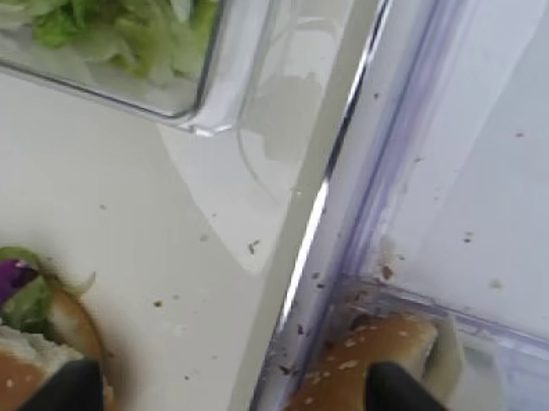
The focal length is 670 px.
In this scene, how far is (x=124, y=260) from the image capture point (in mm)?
262

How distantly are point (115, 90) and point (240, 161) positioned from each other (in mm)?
50

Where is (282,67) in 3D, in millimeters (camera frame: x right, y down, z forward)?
(2, -47, 234)

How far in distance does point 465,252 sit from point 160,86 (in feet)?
0.40

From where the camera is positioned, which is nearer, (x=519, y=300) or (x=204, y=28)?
(x=204, y=28)

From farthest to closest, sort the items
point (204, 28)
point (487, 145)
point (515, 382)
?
1. point (515, 382)
2. point (487, 145)
3. point (204, 28)

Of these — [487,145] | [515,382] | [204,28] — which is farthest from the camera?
[515,382]

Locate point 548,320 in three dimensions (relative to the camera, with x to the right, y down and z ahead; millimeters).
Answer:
(98, 41, 249)

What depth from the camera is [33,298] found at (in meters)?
0.25

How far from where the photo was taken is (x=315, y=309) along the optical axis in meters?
0.26

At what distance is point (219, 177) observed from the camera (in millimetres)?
248

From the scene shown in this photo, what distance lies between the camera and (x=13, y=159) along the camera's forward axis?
256 mm

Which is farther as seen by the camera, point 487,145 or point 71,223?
point 71,223

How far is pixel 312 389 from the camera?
0.667ft

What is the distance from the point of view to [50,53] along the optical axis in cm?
24.2

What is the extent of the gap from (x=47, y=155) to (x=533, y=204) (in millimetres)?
176

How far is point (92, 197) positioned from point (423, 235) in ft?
0.41

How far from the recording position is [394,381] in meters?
0.11

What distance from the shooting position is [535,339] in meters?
0.25

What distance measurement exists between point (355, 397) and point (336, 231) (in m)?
0.07

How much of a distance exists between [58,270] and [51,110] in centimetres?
6.4

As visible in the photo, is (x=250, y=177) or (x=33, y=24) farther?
(x=250, y=177)

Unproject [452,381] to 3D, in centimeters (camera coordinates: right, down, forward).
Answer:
(5.5, 5.5, 21.3)
